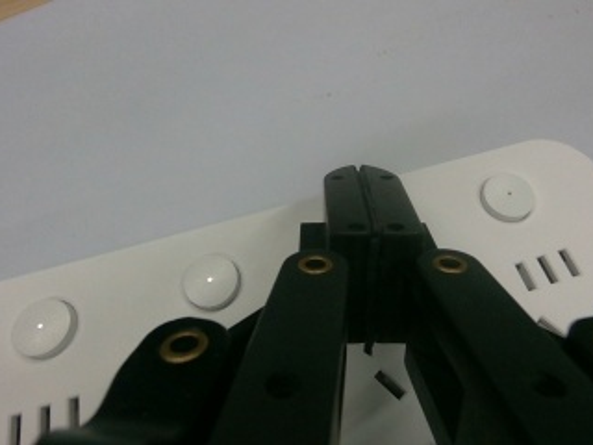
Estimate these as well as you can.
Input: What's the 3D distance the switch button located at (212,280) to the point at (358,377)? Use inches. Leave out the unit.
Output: 1.7
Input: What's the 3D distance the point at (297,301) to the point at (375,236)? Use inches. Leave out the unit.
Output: 0.9
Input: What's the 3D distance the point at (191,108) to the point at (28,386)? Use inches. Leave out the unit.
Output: 4.7
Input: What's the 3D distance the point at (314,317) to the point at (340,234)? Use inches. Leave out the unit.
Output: 0.9
